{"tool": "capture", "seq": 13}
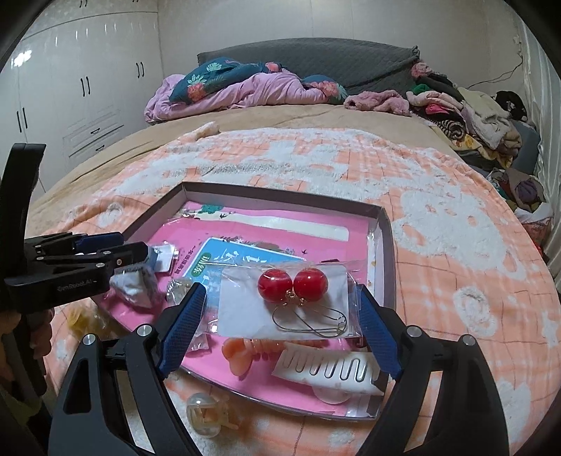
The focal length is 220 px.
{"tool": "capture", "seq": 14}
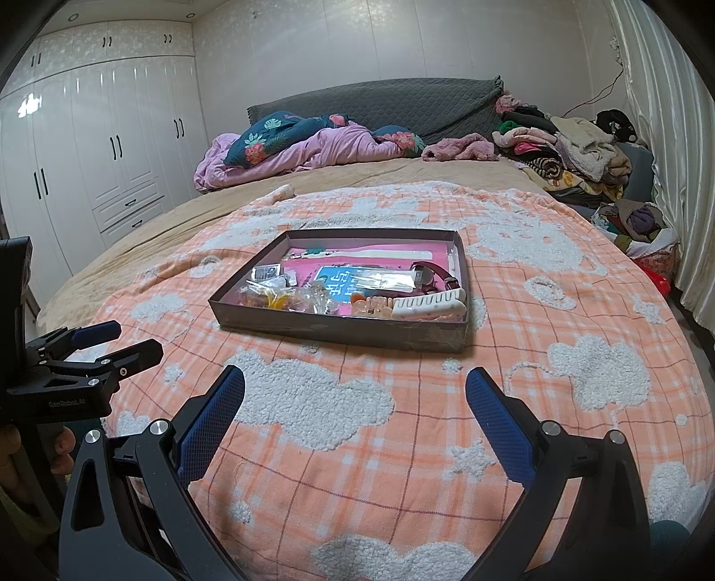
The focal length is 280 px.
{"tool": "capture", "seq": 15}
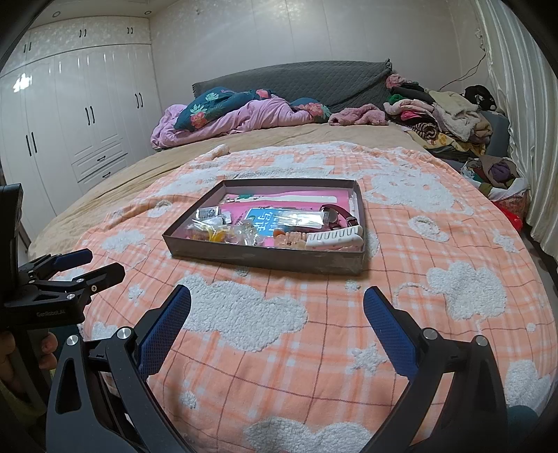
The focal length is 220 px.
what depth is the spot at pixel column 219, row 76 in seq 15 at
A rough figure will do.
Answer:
From the lens, the spot at pixel column 219, row 76 in seq 15 is about 1985 mm away.
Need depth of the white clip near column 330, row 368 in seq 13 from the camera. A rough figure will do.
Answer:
From where the picture was taken, the white clip near column 330, row 368 in seq 13 is about 108 mm away.
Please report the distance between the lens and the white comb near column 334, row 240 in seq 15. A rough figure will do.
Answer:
Measured from the camera, the white comb near column 334, row 240 in seq 15 is 254 mm away.
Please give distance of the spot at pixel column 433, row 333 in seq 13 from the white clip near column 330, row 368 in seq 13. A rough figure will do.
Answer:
The real-world distance between the spot at pixel column 433, row 333 in seq 13 and the white clip near column 330, row 368 in seq 13 is approximately 114 mm.
